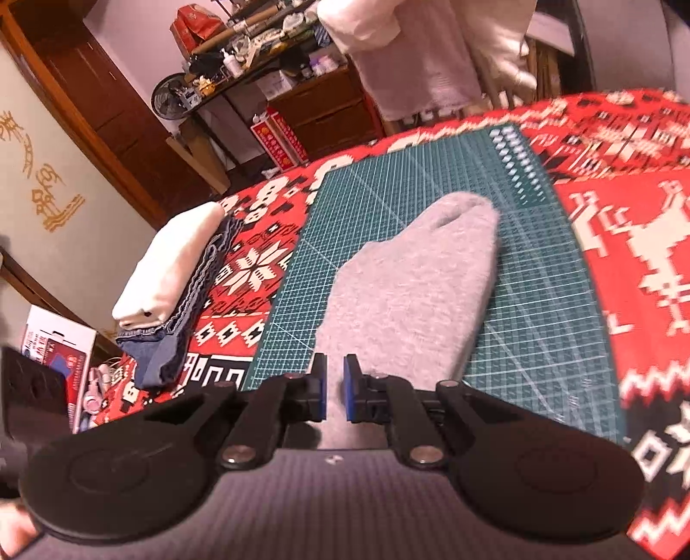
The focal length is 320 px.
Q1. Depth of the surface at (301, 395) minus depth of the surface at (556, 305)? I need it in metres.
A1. -0.088 m

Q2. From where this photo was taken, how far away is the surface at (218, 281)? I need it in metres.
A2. 0.426 m

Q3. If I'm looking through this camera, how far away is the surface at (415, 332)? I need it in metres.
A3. 0.189 m

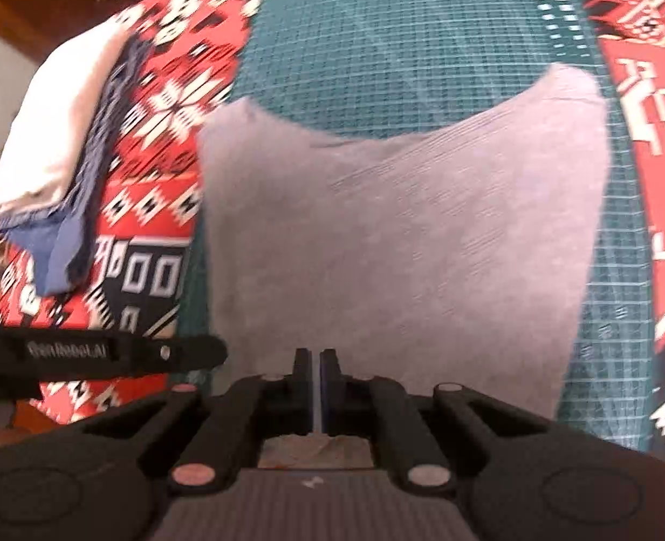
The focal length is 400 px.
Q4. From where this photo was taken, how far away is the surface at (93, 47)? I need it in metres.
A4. 0.331 m

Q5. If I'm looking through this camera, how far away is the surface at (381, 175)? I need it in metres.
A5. 0.228 m

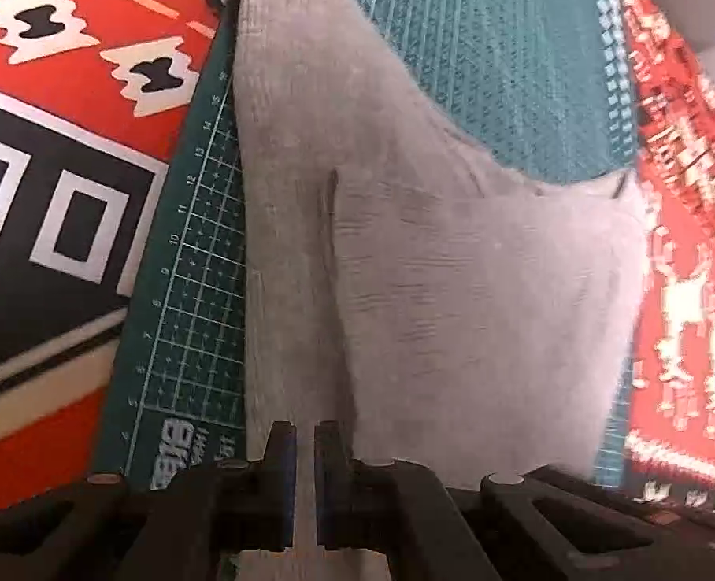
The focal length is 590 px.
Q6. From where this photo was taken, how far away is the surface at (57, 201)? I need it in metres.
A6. 0.151 m

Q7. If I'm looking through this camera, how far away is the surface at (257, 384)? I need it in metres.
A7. 0.173 m

